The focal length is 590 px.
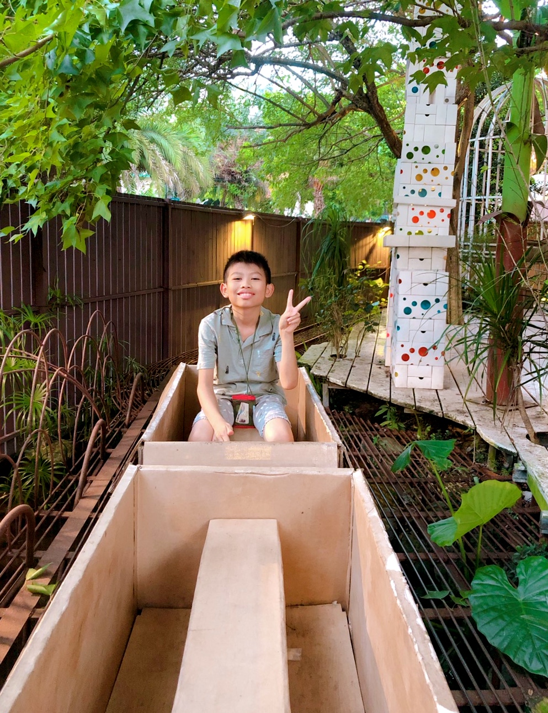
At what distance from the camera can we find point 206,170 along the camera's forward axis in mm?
23422

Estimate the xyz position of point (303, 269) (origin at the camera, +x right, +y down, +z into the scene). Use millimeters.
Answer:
(524, -1562, 10516)

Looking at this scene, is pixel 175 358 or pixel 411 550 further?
pixel 175 358

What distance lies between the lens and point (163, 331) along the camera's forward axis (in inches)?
229

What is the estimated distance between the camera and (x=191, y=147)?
21.2 m

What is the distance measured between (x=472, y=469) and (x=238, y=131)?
32.4 feet

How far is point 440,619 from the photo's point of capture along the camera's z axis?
1.88m

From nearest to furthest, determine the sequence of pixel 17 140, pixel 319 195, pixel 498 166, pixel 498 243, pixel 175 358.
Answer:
pixel 17 140, pixel 498 243, pixel 175 358, pixel 498 166, pixel 319 195

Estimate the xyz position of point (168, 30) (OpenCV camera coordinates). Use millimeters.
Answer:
(-309, -952, 1714)

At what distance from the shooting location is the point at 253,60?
223 inches

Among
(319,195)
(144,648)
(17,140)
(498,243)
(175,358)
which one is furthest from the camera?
(319,195)

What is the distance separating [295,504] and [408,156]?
3.53m

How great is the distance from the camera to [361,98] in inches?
216

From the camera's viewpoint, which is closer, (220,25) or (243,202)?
(220,25)

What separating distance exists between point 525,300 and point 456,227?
10.2 feet

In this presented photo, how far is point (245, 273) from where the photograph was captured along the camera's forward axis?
240 centimetres

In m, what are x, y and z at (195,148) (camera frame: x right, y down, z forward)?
(-2.82, -7.49, 21.14)

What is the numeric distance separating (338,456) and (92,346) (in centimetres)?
280

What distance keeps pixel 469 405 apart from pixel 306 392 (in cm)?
173

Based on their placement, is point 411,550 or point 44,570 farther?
point 411,550

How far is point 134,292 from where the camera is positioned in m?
5.07

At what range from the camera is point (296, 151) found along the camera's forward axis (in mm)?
8891

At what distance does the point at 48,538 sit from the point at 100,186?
4.59ft
